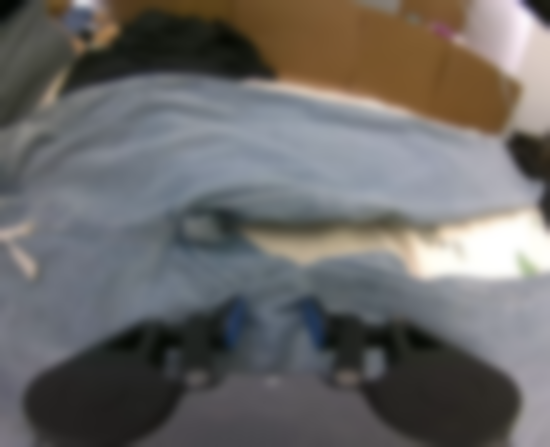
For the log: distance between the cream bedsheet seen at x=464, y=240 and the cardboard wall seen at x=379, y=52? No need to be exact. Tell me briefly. Roughly 471 mm.
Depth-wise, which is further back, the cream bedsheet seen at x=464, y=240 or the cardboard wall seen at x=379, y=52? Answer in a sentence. I'd go with the cardboard wall.
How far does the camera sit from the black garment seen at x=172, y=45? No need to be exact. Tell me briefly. About 318 mm.
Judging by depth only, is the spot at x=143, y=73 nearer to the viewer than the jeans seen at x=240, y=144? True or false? false
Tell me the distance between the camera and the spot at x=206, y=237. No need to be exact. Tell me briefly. 156 mm or so.
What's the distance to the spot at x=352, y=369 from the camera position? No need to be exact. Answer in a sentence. It's roughly 63 mm from the lens.
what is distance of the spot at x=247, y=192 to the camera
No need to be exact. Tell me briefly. About 156 mm from the camera.
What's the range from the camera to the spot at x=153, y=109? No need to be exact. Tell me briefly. Approximately 234 mm.
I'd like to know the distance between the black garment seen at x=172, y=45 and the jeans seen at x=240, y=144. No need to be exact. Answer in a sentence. I'd say 306 mm.
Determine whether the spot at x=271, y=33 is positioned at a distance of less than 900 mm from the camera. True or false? true
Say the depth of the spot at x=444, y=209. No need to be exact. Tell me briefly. About 225 mm.
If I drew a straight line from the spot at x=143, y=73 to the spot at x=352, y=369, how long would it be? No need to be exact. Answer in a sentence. I get 387 mm.
